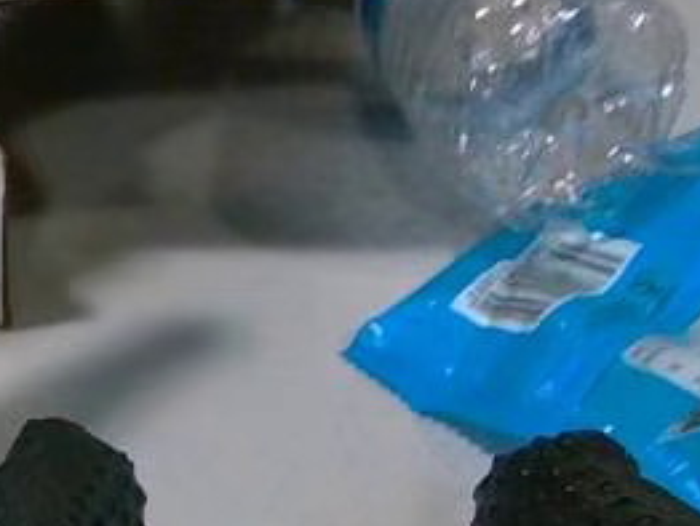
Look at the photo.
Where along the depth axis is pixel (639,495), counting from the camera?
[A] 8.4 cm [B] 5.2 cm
[A] 8.4 cm
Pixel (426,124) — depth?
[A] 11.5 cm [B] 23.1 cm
[B] 23.1 cm
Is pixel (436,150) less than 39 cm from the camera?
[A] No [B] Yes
[B] Yes
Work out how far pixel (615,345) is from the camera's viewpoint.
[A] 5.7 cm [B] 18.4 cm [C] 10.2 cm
[B] 18.4 cm
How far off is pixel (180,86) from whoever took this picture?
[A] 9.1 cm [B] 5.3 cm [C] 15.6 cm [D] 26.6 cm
[D] 26.6 cm
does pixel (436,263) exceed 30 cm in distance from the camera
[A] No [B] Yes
[A] No
